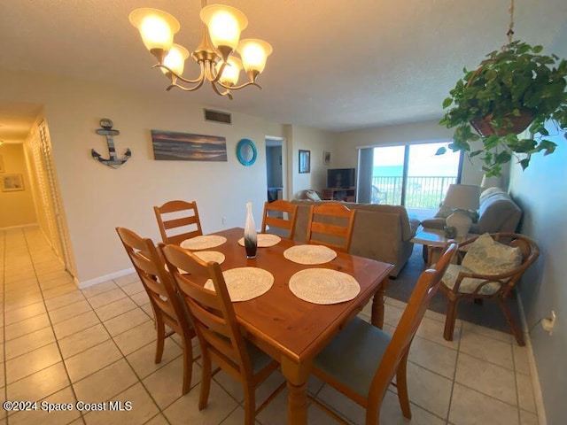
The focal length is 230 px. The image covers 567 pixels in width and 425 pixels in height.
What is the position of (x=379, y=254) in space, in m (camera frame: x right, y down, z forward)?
(1.05, 0.46, 2.50)

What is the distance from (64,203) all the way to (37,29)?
1.57 meters

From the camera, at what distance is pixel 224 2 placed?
4.58 feet

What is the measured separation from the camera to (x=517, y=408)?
1.20 metres

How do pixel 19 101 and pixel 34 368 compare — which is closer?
pixel 34 368

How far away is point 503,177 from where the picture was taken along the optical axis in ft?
13.9

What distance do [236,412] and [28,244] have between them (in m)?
5.41

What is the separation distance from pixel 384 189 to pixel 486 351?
16.4ft

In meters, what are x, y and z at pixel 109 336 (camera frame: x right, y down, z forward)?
(-1.39, 0.99, 1.83)

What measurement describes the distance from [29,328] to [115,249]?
40.4 inches

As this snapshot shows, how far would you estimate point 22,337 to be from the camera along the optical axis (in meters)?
1.84

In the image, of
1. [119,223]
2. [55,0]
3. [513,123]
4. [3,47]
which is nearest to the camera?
[513,123]

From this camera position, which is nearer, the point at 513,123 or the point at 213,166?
the point at 513,123

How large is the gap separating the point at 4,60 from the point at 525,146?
3708mm

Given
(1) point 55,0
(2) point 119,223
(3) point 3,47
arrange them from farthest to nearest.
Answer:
(2) point 119,223
(3) point 3,47
(1) point 55,0

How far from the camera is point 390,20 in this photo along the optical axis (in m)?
1.58

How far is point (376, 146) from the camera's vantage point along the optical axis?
5.80 metres

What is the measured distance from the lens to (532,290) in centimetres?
172

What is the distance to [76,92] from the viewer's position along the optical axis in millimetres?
2402

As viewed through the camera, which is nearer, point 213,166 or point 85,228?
point 85,228

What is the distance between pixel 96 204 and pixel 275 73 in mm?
2478

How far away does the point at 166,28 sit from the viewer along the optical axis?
1069 mm

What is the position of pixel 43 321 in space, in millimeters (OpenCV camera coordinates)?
(-2122, 969, 2027)
